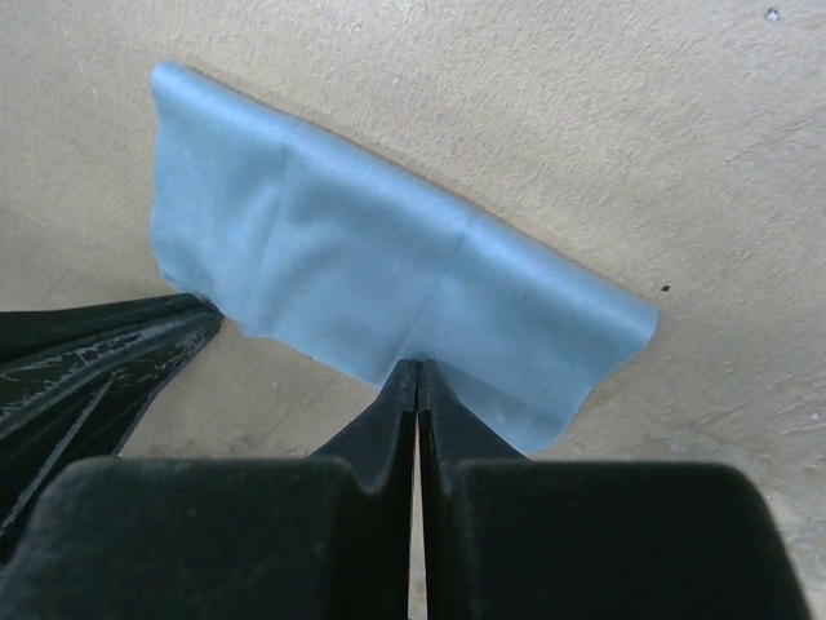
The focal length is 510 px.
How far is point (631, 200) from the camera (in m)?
0.119
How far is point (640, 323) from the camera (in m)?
0.124
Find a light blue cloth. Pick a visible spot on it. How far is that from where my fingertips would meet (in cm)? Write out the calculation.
Where the fingertips would meet: pixel (417, 370), depth ≈ 15.0 cm
Light blue cloth: pixel (337, 257), depth ≈ 13.6 cm
Ahead = object depth - fingertip depth = 13.6 - 15.0 = -1.4 cm
Right of the fingertips ≈ -2.1 cm
Down from the fingertips ≈ -3.2 cm
Straight-line distance = √(ahead² + right² + down²) = √((-1.4)² + (-2.1)² + (-3.2)²) = 4.1 cm
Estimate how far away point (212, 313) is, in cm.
15.8
